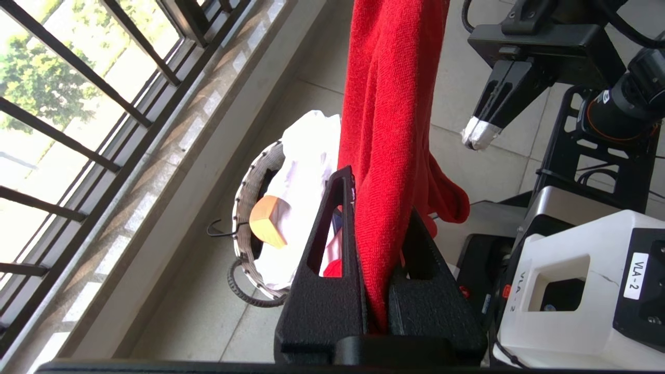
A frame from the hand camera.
**How far is the surface at (443, 76) from me, looking through this camera?**
121.8 centimetres

**How far back from the lens is the surface at (72, 351)?**
81.2 centimetres

**Would the surface at (529, 352) be farther from the viewpoint than the surface at (336, 102)?**
no

